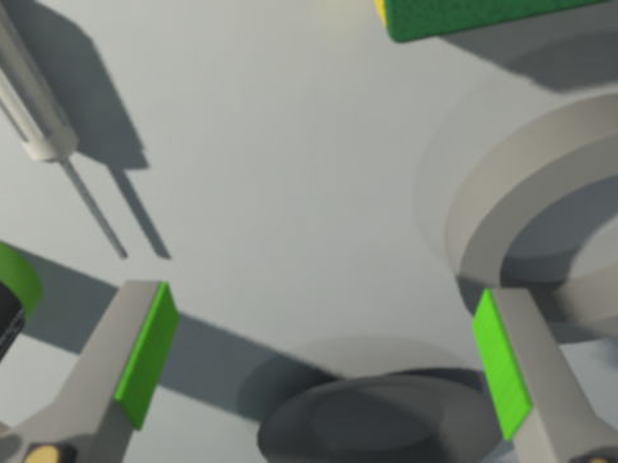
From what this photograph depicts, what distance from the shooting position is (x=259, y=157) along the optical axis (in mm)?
156

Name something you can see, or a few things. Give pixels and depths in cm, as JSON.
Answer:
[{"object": "plate", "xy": [383, 423], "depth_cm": 27.6}, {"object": "screwdriver", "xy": [16, 89], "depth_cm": 12.6}]

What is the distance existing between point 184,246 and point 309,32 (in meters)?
0.102

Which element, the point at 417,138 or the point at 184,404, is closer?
the point at 417,138

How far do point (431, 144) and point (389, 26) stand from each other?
6.3 cm

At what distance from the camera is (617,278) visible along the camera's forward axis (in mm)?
183

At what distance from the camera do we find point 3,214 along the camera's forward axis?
0.574ft

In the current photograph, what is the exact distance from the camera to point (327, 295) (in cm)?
20.3

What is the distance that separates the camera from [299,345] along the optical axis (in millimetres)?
229

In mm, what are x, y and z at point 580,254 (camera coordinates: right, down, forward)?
(120, 10, 184)

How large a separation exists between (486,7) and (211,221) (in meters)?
0.123

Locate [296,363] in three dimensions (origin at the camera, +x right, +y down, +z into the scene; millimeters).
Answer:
(-7, 74, 240)

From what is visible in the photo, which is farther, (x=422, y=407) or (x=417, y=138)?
(x=422, y=407)

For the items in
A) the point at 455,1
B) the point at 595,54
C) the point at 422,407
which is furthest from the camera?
the point at 422,407

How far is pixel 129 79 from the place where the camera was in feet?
0.456

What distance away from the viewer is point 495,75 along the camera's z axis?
0.135m

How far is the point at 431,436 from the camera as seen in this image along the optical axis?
286mm

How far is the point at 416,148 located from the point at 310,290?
84 millimetres
